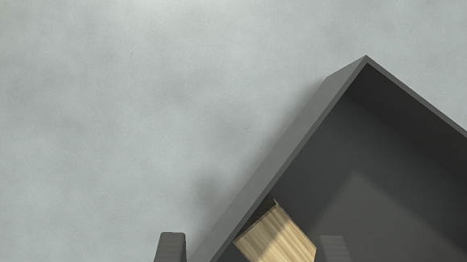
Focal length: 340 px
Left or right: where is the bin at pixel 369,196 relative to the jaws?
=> right
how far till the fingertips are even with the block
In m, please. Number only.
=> 0.037
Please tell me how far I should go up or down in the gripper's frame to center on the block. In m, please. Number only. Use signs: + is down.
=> 0.044
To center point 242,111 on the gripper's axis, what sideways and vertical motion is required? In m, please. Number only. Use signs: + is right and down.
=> 0.000, -0.010
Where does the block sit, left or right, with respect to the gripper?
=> right
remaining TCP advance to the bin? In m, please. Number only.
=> 0.073
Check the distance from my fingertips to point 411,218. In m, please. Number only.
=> 0.129
